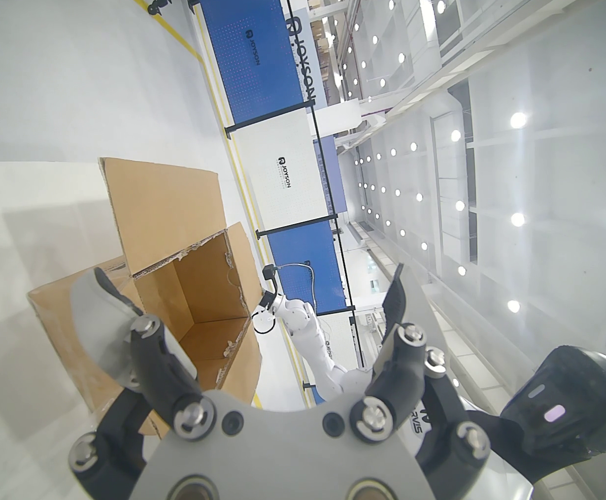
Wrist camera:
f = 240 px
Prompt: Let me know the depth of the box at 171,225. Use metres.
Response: Around 0.304 metres.

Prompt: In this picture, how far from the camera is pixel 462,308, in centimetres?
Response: Around 582.0 centimetres.

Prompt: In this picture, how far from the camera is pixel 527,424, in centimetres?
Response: Around 42.1 centimetres.

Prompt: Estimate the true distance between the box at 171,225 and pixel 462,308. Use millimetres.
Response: Around 6985 millimetres.

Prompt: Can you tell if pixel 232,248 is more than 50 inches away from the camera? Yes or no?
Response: No.

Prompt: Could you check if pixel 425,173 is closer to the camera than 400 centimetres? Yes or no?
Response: No.

